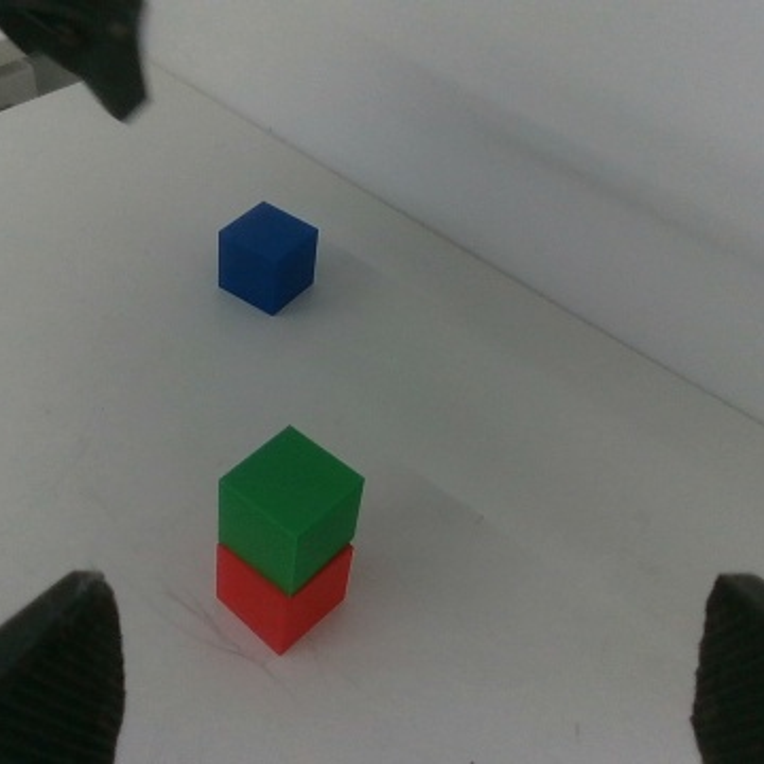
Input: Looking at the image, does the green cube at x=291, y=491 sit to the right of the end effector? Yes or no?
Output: No
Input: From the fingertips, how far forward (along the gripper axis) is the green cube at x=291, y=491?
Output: Roughly 0.304 m.
